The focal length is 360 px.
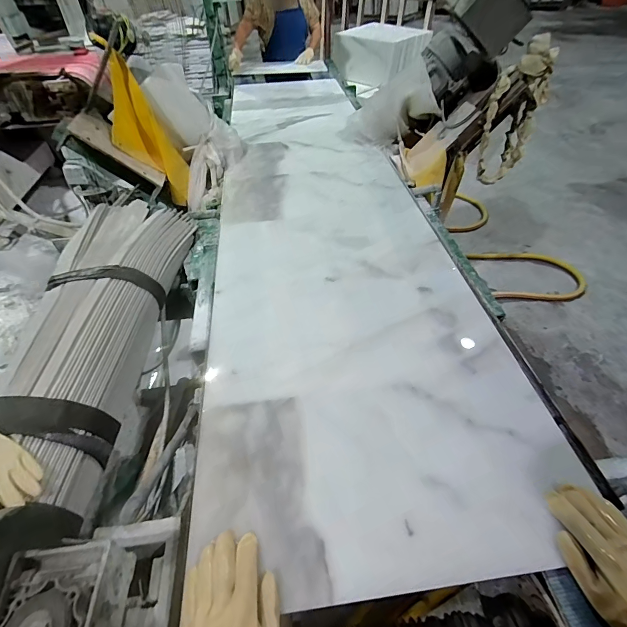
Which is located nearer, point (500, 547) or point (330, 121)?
point (500, 547)

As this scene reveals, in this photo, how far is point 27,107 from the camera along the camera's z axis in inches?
82.16

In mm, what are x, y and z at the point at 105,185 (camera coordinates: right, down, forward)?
(-1099, -676, 1883)

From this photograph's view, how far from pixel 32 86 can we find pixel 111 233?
67.89 inches

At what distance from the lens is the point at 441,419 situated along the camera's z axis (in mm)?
601

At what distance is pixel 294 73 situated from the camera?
7.447 feet

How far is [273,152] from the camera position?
141.1cm

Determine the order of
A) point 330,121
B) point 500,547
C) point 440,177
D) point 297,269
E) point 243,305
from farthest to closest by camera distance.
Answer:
point 330,121 → point 440,177 → point 297,269 → point 243,305 → point 500,547

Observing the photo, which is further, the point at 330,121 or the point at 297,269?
the point at 330,121

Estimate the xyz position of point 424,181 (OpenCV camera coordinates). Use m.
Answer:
(0.394, -0.472, 1.268)

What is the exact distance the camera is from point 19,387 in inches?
29.60

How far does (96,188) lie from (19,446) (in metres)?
1.603

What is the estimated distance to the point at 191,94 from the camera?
128.8cm

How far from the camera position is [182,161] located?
127.2 cm

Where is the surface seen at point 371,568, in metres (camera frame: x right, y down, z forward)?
(0.078, 0.342, 0.479)

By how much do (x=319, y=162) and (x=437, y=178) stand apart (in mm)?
433

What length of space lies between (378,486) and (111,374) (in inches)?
24.84

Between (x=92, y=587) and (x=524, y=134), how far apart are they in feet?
5.301

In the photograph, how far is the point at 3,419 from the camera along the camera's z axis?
0.713m

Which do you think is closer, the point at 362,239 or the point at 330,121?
the point at 362,239

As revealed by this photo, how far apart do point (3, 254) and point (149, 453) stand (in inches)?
84.22

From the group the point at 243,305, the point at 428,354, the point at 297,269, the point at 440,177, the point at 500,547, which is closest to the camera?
the point at 500,547

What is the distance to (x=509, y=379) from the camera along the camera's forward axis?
67.0 centimetres
